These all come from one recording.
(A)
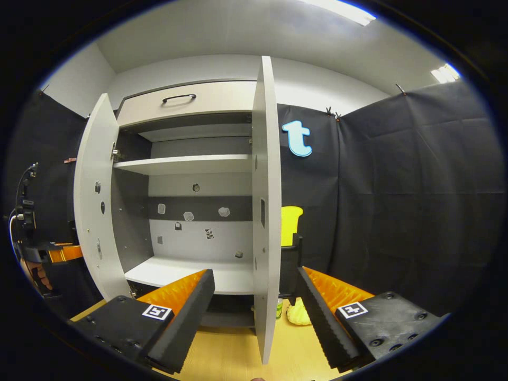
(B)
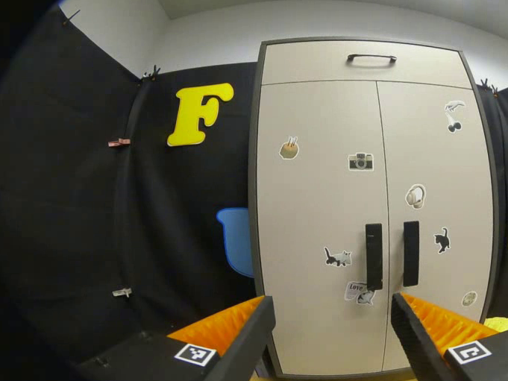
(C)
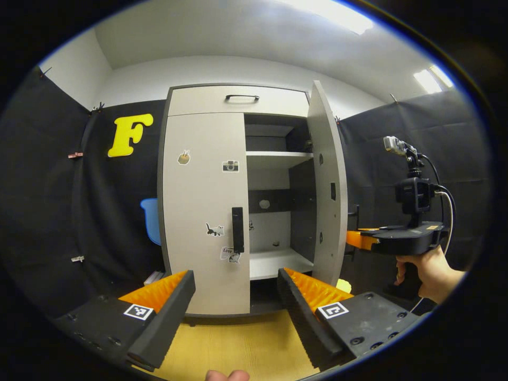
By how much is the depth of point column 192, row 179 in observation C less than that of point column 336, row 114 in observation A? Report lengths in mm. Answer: 553 mm.
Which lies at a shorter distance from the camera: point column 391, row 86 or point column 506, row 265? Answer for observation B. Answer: Point column 391, row 86.
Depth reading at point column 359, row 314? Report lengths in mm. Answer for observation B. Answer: 406 mm.
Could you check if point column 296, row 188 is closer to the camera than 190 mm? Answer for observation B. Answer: No.
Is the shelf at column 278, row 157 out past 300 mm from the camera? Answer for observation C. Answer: Yes.
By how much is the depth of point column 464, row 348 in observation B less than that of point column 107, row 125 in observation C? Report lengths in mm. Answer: 666 mm.
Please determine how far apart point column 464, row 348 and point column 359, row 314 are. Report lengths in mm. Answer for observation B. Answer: 447 mm.
